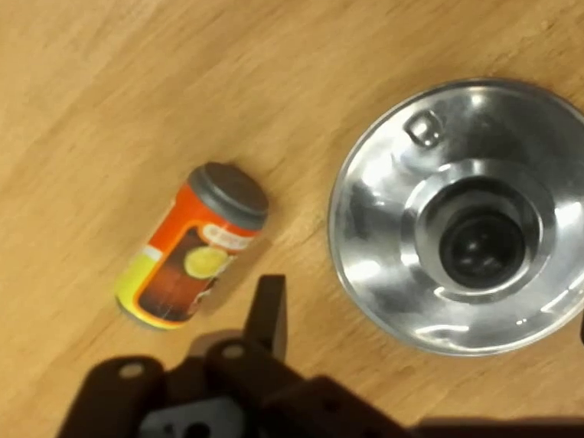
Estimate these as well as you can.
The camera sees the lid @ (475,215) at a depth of 15.5 centimeters.
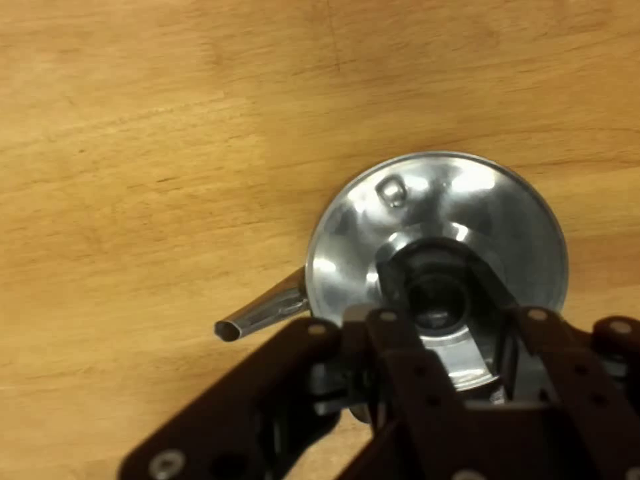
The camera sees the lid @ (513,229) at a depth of 16.2 centimeters.
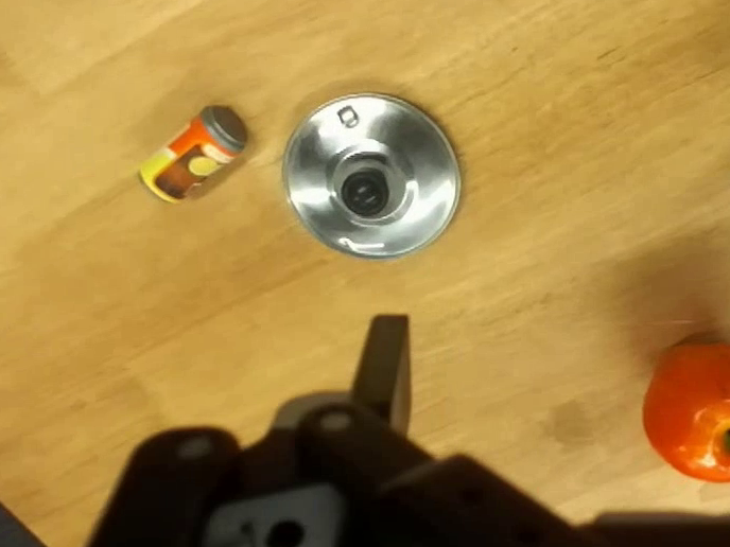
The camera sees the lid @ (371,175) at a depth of 40.3 centimeters.
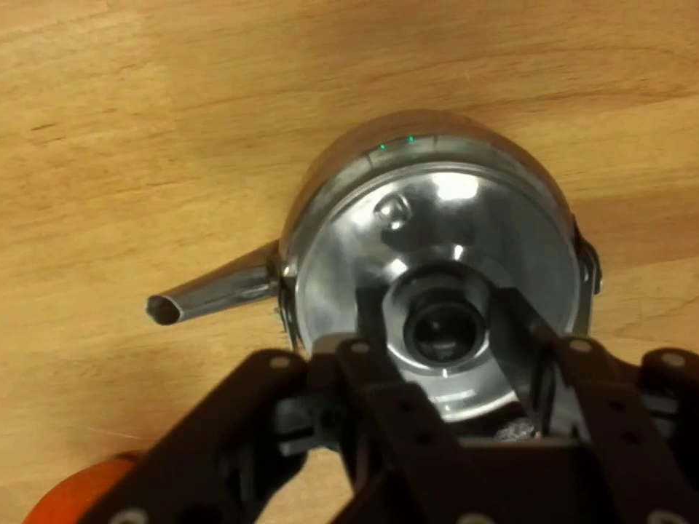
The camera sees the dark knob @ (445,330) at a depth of 15.7 centimeters.
